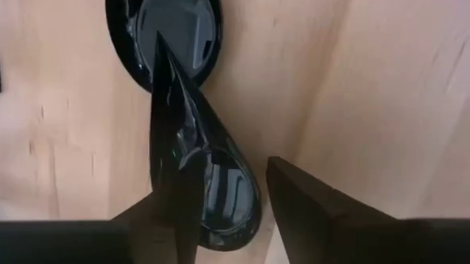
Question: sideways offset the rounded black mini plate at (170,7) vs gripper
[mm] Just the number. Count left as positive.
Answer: 26

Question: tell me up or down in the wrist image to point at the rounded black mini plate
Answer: up

